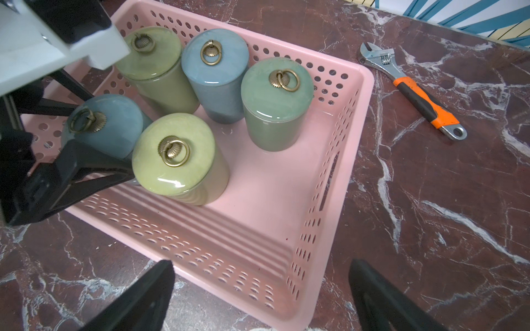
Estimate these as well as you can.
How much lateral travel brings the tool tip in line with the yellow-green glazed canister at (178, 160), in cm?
7.4 left
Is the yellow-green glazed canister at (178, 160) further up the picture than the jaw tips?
yes
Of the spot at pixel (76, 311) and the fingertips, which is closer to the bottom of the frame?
the spot at pixel (76, 311)
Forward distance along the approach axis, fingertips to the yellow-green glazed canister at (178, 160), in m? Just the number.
0.086
